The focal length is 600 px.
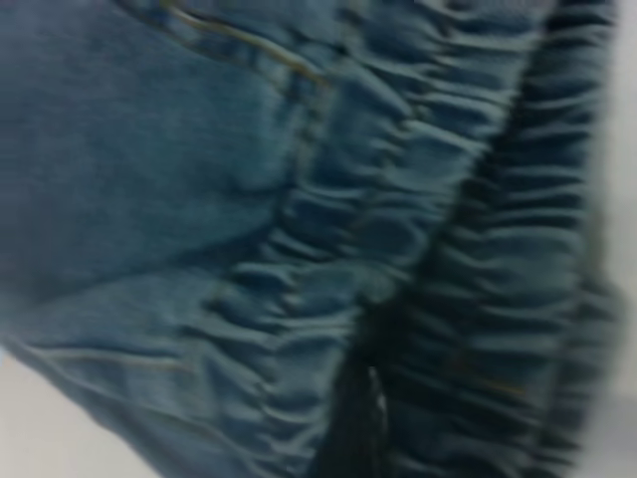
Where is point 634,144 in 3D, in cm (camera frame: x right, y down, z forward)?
(7.0, -2.2, 13.3)

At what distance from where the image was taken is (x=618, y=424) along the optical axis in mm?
131

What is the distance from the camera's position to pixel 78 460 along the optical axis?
235 millimetres

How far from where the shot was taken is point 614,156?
135mm

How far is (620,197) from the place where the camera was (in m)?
0.134

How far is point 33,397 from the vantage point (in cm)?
25.3

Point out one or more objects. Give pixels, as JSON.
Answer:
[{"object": "ruched band", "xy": [418, 228]}]

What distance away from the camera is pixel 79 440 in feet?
0.772

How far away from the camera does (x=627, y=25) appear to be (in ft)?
0.443

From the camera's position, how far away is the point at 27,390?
10.04 inches
